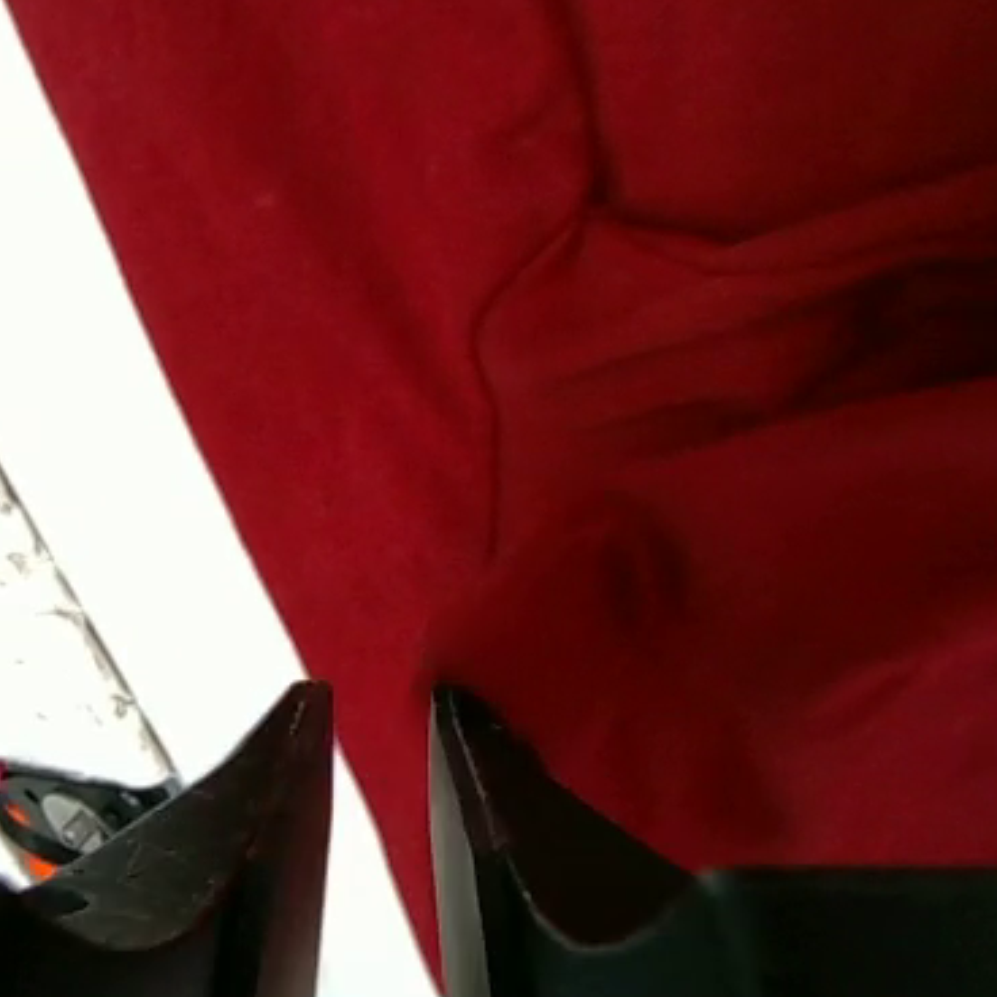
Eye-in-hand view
Q: Would the red cloth near 727,304 remain out ahead of the end effector after it moves 60 mm forward? (yes/no)
A: No
Q: Give me the side offset to the red cloth near 727,304, measured from the fingertips. (in mm) A rough figure will do.
A: right 44
